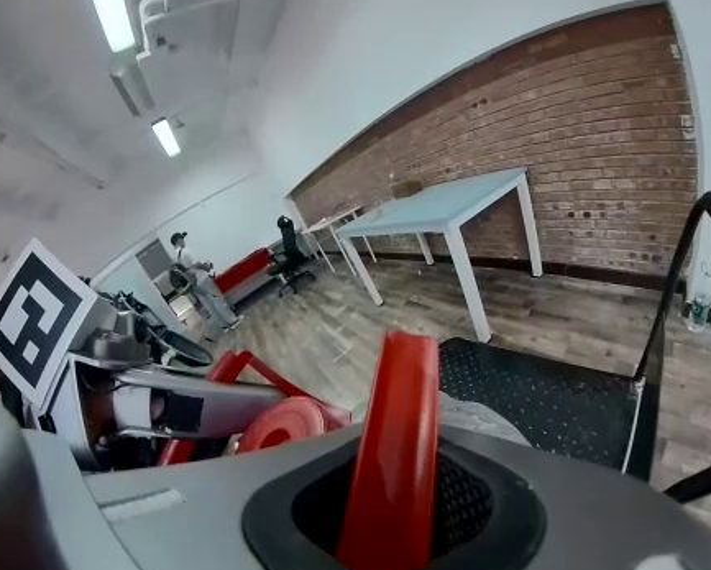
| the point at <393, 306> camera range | 6.5 ft. |
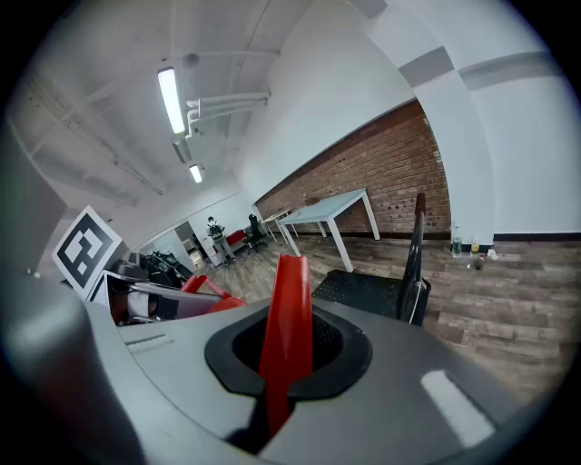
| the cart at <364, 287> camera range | 3.1 ft. |
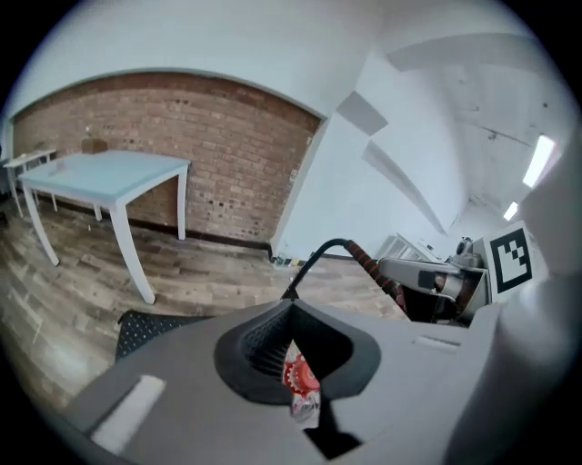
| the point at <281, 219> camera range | 4.3 ft. |
